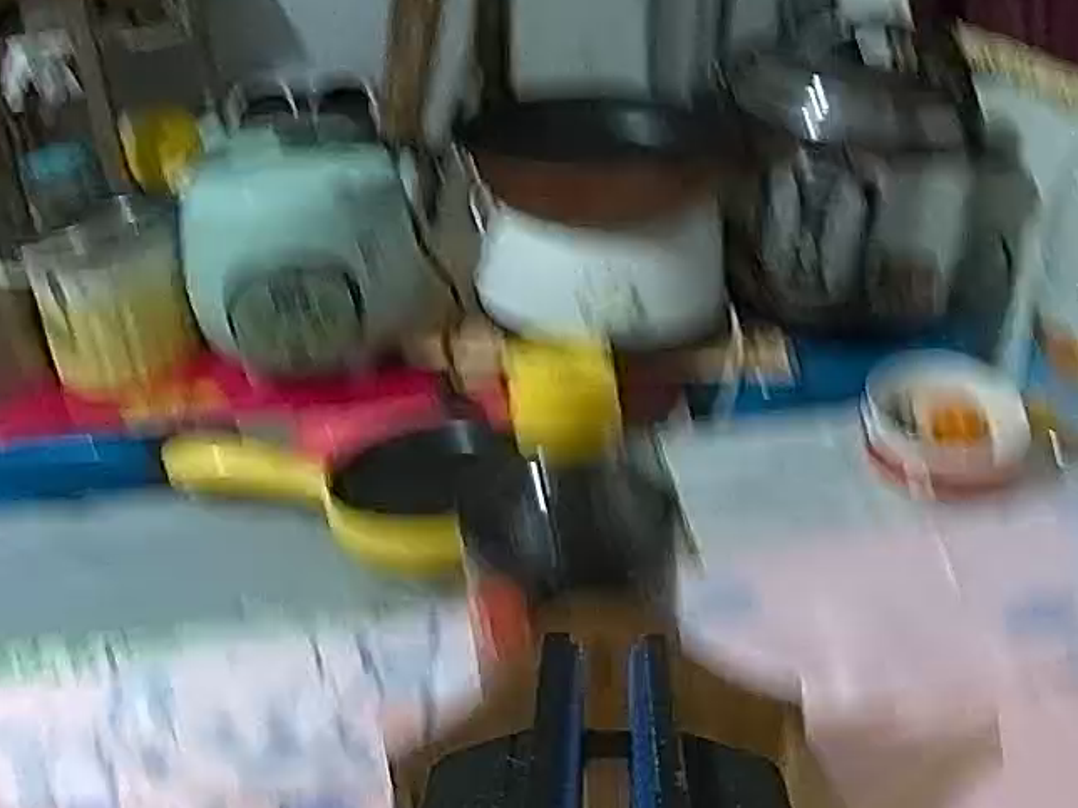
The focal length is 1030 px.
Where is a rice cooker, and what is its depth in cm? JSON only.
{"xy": [308, 270], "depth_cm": 80.6}
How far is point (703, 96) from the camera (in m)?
0.972
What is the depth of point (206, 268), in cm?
82.1
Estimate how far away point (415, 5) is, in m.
2.150
